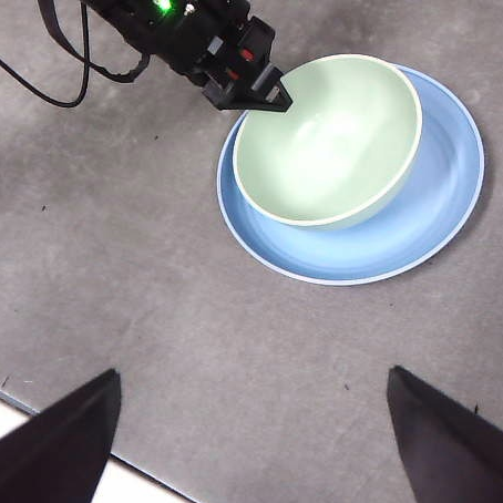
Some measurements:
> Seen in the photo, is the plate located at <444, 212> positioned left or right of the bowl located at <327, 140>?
right
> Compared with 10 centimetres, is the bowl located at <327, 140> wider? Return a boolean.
true
